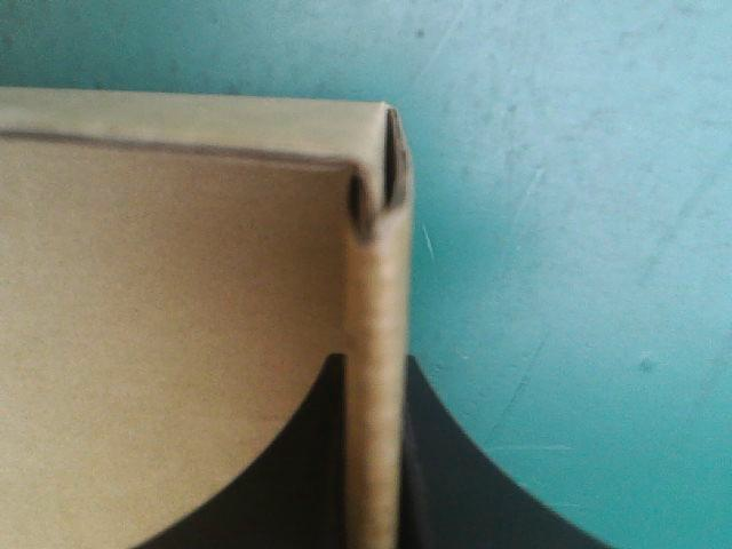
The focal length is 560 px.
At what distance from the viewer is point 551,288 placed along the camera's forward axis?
165 millimetres

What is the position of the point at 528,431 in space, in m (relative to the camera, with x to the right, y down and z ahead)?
(0.052, 0.058, 0.179)

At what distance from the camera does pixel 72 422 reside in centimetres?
17.2

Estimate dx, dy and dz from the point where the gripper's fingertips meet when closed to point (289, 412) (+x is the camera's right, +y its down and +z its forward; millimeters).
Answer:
(-24, 17, 48)

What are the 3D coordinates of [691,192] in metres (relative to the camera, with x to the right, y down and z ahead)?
(0.089, -0.015, 0.155)

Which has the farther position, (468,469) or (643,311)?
(643,311)

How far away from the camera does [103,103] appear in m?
0.15

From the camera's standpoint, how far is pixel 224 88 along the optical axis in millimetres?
154

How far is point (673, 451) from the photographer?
0.18m

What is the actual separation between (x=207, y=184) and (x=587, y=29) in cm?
10.5

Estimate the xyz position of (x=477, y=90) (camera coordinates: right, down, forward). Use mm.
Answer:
(30, -42, 150)

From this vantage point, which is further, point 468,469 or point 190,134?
point 190,134

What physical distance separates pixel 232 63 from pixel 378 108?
0.133 feet

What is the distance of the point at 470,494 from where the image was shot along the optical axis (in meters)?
0.07

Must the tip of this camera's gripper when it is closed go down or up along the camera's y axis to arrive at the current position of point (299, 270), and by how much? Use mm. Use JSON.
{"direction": "up", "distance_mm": 26}

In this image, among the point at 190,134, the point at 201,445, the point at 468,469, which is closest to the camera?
the point at 468,469

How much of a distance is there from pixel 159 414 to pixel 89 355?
0.088ft

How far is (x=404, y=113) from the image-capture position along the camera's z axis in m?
0.15

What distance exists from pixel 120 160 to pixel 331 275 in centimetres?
6.3

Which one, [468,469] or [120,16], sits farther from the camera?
[120,16]

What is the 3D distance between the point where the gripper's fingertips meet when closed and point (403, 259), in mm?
48

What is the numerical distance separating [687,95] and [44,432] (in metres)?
0.21

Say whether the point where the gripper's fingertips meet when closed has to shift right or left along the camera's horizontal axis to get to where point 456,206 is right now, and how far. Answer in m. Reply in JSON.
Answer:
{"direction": "right", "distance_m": 0.025}

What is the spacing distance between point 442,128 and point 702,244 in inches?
3.14

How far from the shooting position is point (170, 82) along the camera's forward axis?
0.15 meters

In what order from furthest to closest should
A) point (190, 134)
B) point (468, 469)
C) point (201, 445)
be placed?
point (201, 445) → point (190, 134) → point (468, 469)

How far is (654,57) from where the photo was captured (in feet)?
0.48
